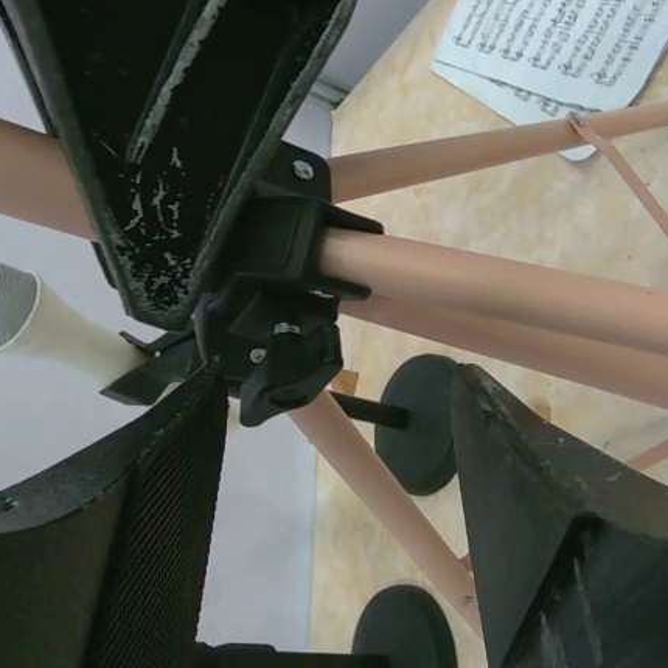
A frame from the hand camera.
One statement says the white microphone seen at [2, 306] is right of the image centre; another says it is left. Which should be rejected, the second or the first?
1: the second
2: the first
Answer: 2
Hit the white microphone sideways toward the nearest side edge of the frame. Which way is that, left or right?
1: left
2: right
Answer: 1
